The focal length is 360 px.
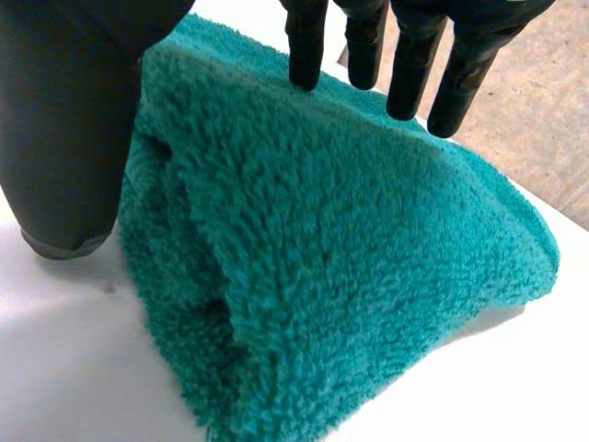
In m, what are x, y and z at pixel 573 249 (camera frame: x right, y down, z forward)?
(0.308, 0.034, 0.392)

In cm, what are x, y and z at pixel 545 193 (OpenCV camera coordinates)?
(41.8, -4.0, 59.2)

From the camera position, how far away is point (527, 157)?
0.608 metres

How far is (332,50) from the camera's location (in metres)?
0.834

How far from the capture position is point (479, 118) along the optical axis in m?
0.661

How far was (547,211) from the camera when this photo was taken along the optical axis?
533mm

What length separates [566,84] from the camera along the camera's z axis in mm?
566

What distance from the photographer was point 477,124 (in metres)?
0.664

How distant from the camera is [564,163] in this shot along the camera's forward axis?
1.877ft

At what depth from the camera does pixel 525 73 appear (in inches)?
23.79

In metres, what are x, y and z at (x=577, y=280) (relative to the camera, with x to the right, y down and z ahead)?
(0.234, 0.051, 0.294)

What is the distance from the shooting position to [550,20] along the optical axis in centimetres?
57.8
